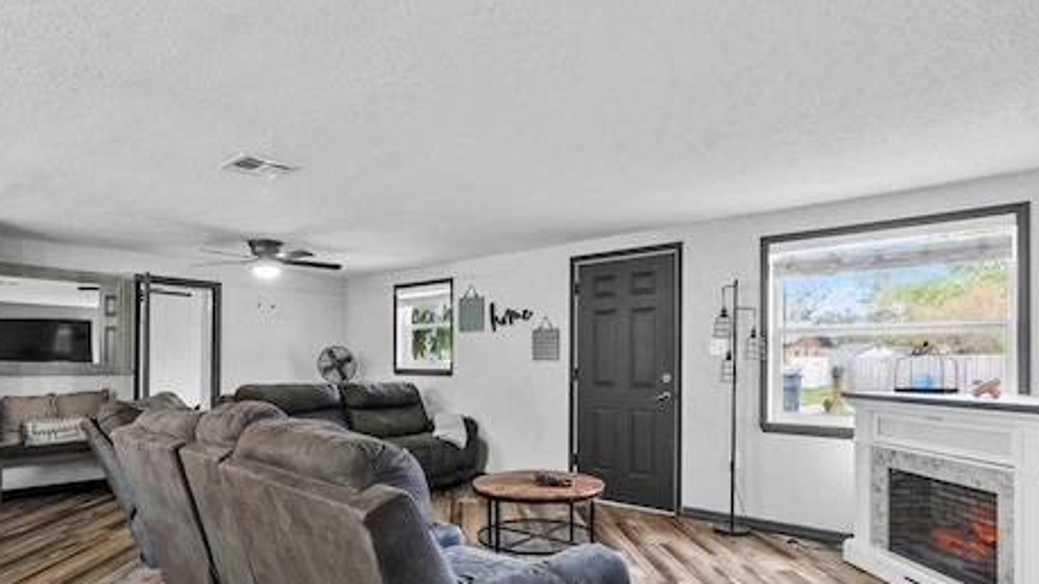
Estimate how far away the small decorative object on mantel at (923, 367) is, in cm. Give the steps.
Endpoints: (895, 370), (958, 370)
Actual size: about 34.2 cm
Apparent size = 958 - 895 = 63 px
Focal length: about 670 px
Depth = focal length * actual size / apparent size = 670 * 34.2 / 63 = 363.7 cm
